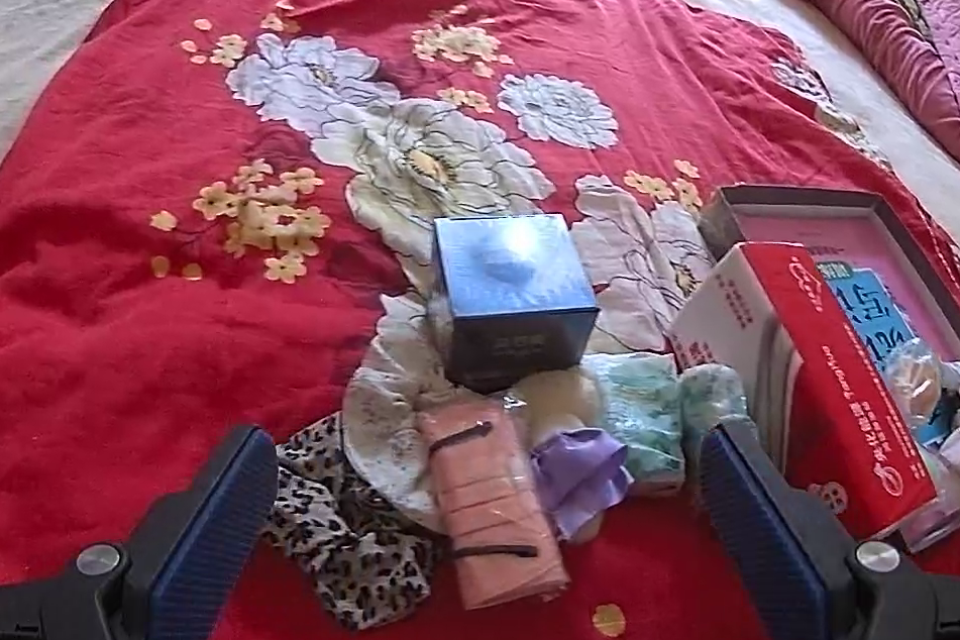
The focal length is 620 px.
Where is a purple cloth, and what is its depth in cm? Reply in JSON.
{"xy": [579, 469], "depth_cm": 25.6}
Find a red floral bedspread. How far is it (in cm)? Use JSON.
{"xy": [187, 250], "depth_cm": 34.8}
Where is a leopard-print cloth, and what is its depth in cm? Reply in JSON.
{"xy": [366, 560], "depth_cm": 24.1}
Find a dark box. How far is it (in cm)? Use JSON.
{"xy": [512, 301], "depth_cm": 30.4}
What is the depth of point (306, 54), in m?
0.517
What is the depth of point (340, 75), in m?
0.509
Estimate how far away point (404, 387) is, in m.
0.298
